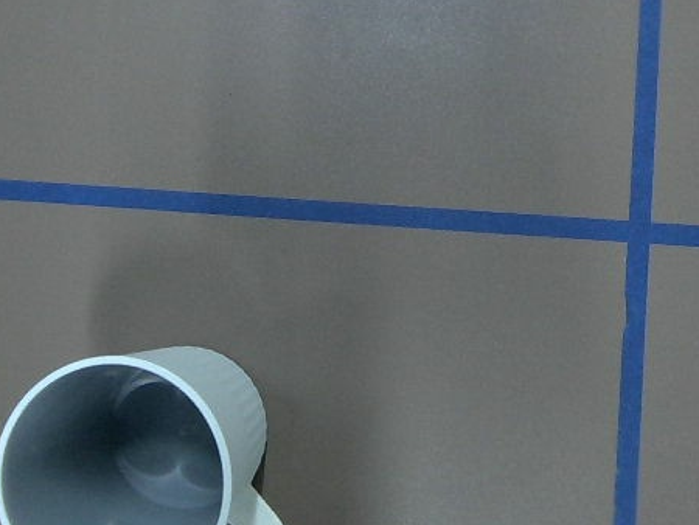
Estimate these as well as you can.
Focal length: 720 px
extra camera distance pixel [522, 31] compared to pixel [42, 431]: 0.07m
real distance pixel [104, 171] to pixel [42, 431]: 0.13m
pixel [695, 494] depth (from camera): 0.33m
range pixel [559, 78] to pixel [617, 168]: 0.05m
